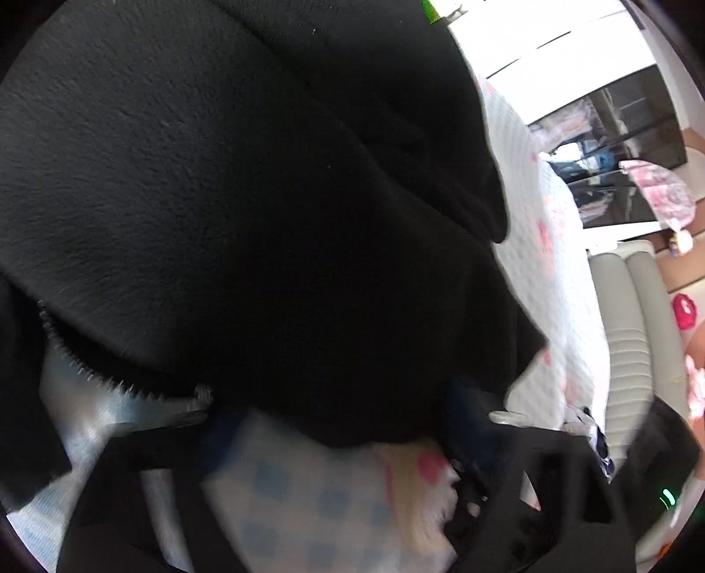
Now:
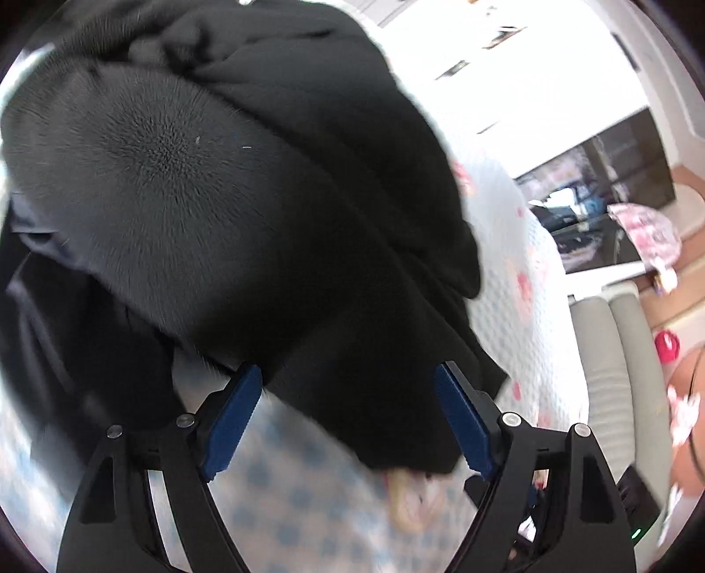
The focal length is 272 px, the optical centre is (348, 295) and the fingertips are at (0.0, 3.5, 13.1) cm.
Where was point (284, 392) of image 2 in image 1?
[266, 397]
